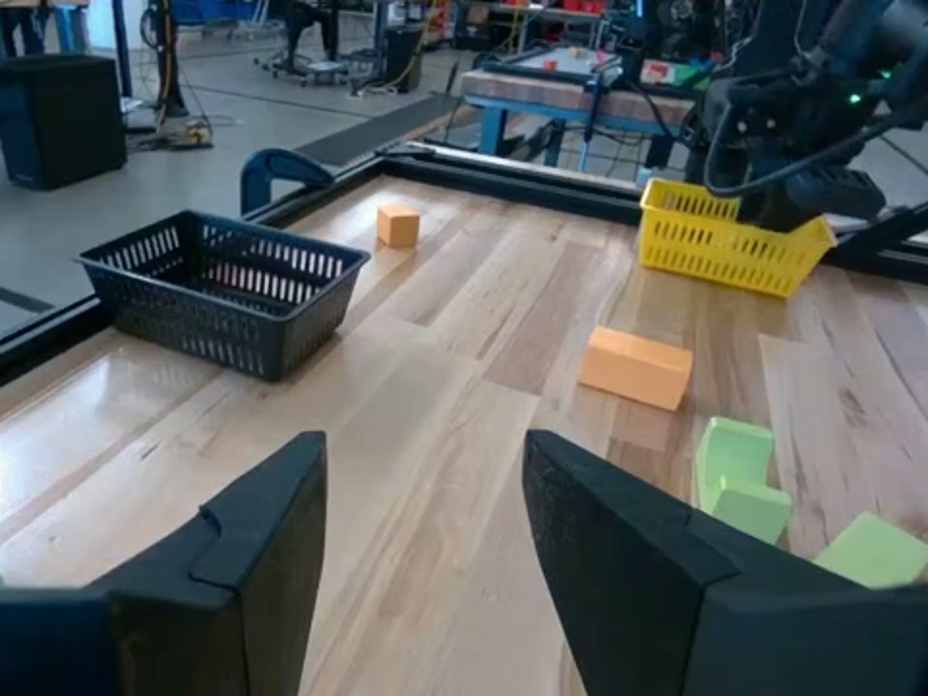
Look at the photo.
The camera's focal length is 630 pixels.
> If I tell the robot to shift its gripper leftward in the camera frame, will that help it reach the orange block near (637, 368)?
No
> Poking the orange block near (637, 368) so it drifts away from the green block near (878, 557): right or left side, as the camera sees it?
Right
> If the hand sits mid-frame, which side of it, right or left, has less room to spare because of the green block near (878, 557)?
Right
> Going from the top of the image toward the bottom, which do you get to later: the orange block near (637, 368) or the small yellow-green cuboid block near (741, 501)?
The small yellow-green cuboid block
